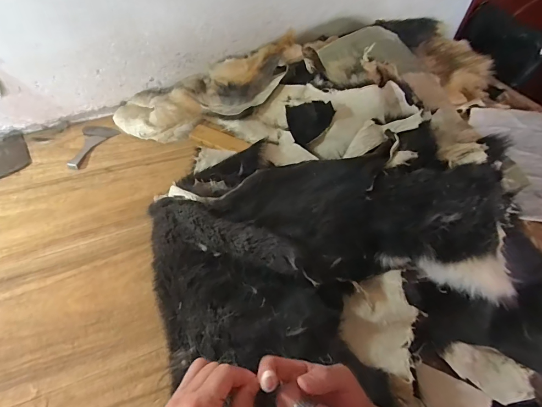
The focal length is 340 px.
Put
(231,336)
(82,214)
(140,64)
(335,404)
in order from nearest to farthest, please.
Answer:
1. (335,404)
2. (231,336)
3. (82,214)
4. (140,64)

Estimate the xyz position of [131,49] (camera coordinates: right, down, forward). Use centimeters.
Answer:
(-30.6, -33.5, 69.2)

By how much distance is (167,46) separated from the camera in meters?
0.717

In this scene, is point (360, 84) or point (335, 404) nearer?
point (335, 404)

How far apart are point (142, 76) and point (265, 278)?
564 mm

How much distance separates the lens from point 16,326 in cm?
49.7

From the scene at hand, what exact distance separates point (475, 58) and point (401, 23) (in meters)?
0.204

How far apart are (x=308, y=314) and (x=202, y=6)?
0.632 m

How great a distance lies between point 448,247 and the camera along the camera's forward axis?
47.1 cm

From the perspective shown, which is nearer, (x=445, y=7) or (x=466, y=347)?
(x=466, y=347)

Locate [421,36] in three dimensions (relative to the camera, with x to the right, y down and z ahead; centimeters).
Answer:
(39.9, -44.5, 89.6)

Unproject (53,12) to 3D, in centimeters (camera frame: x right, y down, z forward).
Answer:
(-40.7, -35.5, 57.8)

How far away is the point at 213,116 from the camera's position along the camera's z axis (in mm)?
761

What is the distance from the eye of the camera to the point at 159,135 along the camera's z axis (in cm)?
73.4

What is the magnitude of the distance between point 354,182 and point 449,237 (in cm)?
14.1

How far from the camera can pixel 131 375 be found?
18.57 inches

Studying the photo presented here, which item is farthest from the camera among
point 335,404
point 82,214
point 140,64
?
point 140,64

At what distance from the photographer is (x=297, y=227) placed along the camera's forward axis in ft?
1.624

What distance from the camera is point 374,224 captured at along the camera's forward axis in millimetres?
491

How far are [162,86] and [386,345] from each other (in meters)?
0.702

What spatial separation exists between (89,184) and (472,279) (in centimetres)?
67.9

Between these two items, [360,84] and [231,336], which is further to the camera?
[360,84]

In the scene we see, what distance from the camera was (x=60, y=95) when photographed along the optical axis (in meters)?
0.699
